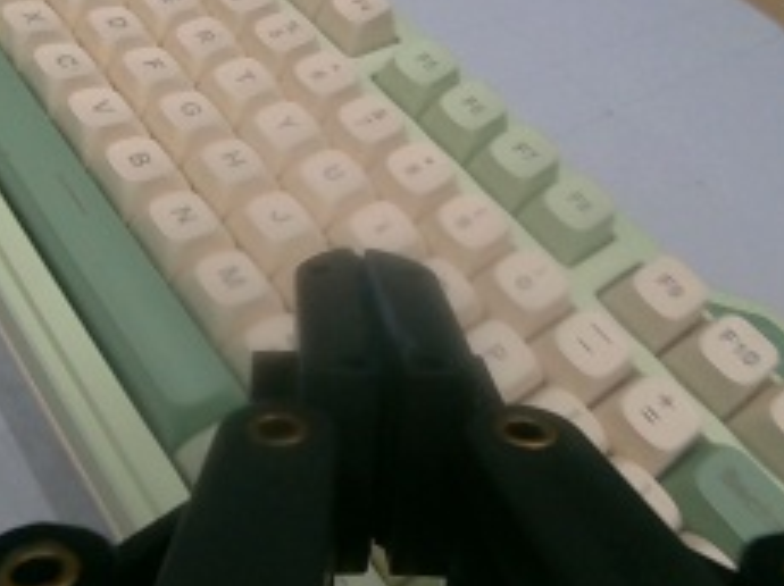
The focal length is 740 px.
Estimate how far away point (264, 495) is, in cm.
6.3
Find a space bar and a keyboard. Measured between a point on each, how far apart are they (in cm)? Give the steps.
Space bar: at (175, 379), depth ≈ 13.7 cm
Keyboard: at (175, 114), depth ≈ 17.8 cm
Offset across the image ≈ 5.9 cm
Depth offset = 17.8 - 13.7 = 4.1 cm
Total distance = √(offset across the image² + depth offset²) = √(5.9² + 4.1²) = 7.2 cm
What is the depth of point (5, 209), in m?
0.162
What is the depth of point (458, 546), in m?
0.077
